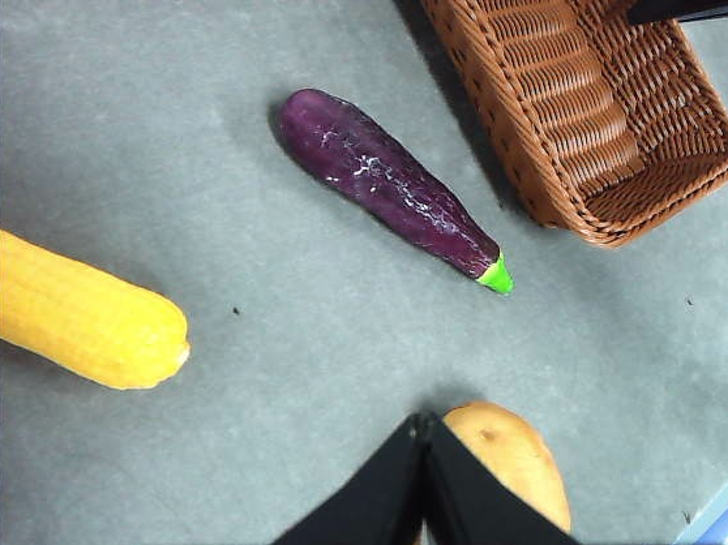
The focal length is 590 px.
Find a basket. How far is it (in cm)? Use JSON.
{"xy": [604, 117], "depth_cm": 45.9}
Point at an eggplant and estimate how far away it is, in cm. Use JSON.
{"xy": [329, 136], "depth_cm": 31.1}
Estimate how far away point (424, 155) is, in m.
0.38
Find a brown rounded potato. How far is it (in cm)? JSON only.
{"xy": [497, 436], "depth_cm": 29.6}
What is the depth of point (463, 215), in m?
0.34
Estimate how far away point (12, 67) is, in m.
0.28
